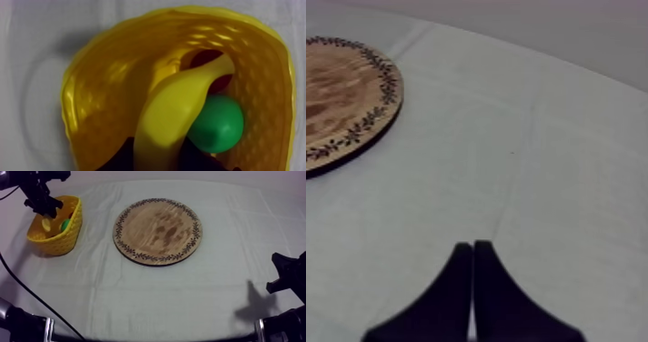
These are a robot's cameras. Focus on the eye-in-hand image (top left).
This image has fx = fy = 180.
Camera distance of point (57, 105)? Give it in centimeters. The distance from the camera to point (57, 105) is 26 centimeters.
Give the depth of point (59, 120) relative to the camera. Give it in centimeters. Measured from the camera, point (59, 120) is 26 centimeters away.
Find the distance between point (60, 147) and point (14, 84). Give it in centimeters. Point (60, 147) and point (14, 84) sit about 15 centimeters from each other.
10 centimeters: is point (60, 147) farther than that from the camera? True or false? True.
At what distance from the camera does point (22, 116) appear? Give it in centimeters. The z-distance from the camera to point (22, 116) is 27 centimeters.
